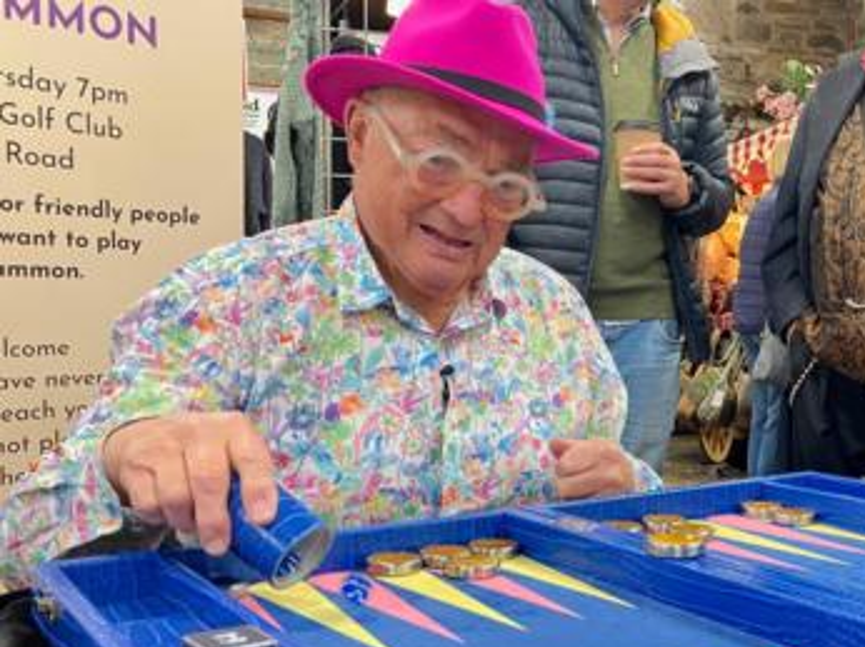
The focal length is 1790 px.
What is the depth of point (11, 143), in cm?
272.8
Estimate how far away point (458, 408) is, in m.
2.332
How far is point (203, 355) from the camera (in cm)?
220.4
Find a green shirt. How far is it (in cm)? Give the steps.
Pixel: (626, 211)
Edge pixels: (631, 318), (633, 23)
Size in the image = sqrt((633 - 631)^2 + (318 - 23)^2) = 295 px
Actual size: about 53.0 cm
Depth = focal length * actual size / size in the image = 1790 * 53.0 / 295 = 321.6 cm
